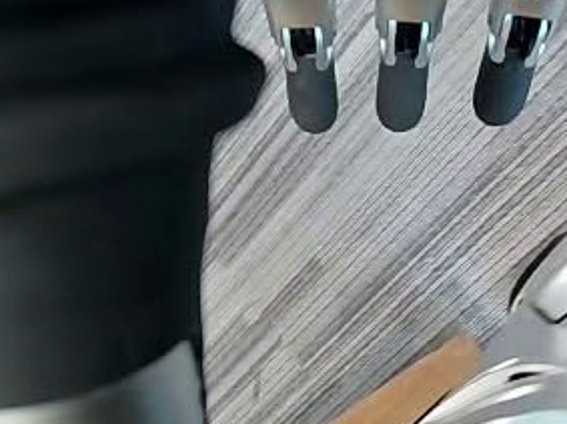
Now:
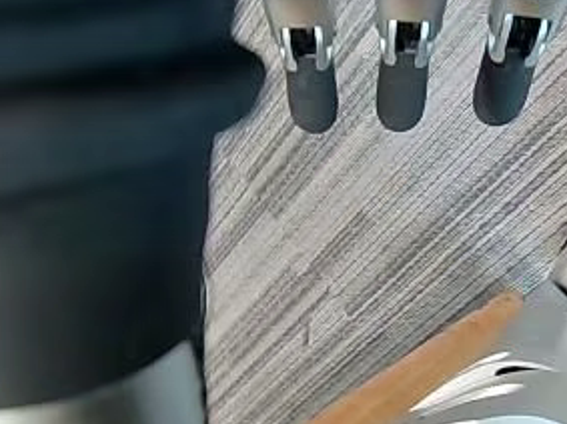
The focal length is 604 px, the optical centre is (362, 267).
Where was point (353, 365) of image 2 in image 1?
[307, 414]
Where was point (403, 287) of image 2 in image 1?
[358, 332]
